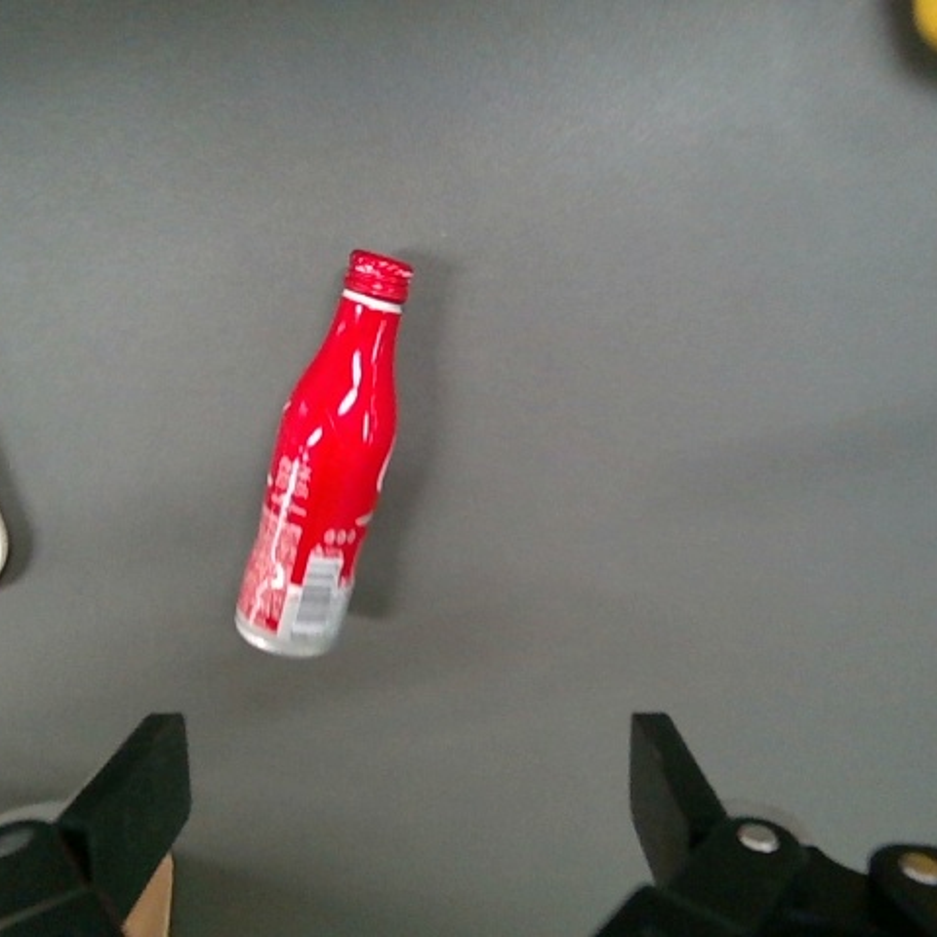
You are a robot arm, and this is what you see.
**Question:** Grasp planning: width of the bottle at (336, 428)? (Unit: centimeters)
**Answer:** 5.1cm

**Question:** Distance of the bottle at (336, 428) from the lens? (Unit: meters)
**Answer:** 0.327m

